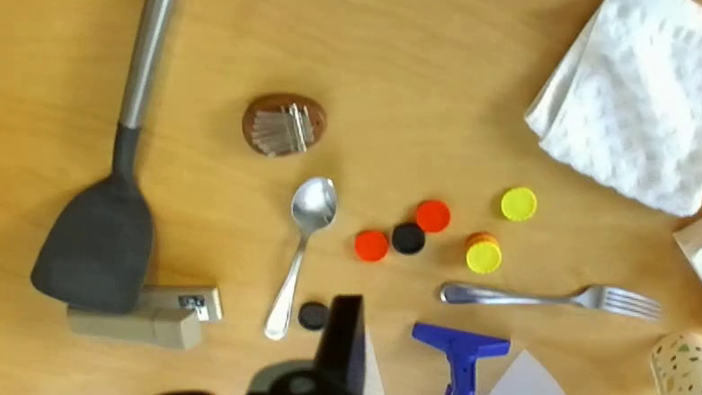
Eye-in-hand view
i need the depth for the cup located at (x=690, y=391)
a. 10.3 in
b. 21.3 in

b

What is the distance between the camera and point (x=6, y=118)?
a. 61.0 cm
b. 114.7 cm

a

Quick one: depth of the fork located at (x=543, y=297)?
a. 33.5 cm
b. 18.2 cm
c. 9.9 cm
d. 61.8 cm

d

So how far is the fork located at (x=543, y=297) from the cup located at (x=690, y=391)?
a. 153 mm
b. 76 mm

a

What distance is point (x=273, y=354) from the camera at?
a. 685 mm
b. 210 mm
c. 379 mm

a

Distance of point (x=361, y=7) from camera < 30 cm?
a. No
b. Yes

a

